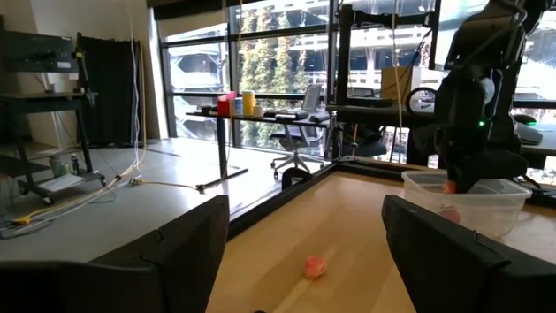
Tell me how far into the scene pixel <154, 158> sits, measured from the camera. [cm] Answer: It's 377.8 centimeters away.
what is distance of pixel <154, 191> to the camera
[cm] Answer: Close to 274.1 centimeters.
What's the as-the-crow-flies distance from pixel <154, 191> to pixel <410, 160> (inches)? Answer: Estimated: 95.1 inches.
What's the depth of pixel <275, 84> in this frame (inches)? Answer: 140.6 inches or so.
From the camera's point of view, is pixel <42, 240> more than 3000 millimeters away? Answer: No
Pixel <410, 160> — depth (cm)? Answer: Roughly 101.3 centimeters.
